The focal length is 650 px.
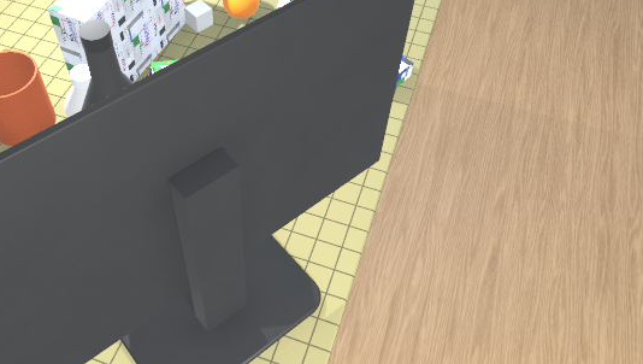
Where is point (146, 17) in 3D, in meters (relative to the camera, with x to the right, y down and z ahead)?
(-0.261, -0.245, 0.936)

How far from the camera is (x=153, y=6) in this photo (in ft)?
3.098

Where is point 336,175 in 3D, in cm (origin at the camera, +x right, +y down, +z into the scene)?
(1.7, -0.8, 76.6)

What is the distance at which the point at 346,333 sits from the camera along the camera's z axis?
5.386 feet

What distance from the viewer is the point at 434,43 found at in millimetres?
2282

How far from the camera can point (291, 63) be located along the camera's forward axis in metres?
0.549

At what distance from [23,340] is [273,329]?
0.947 feet

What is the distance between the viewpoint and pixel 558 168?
1993mm

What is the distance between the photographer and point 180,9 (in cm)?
102.4

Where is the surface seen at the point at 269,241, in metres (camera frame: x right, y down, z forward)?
(-0.066, 0.074, 0.817)

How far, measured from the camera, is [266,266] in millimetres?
797

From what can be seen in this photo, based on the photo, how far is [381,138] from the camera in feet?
2.570

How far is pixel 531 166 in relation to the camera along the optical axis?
198.9 centimetres
